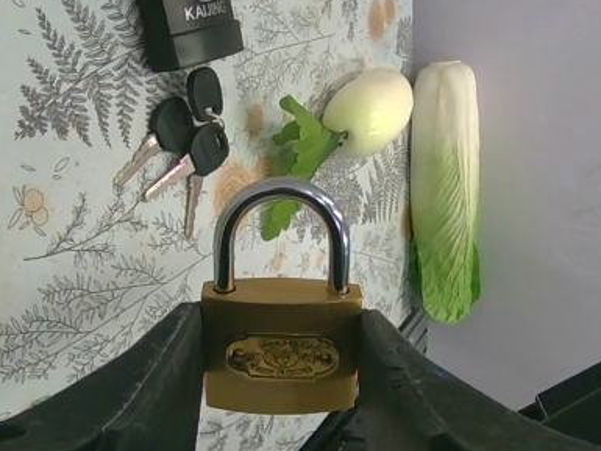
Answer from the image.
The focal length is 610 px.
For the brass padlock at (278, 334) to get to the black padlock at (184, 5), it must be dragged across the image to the left.
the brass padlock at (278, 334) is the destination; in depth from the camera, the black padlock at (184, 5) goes closer
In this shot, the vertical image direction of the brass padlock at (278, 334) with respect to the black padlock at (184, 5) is down.
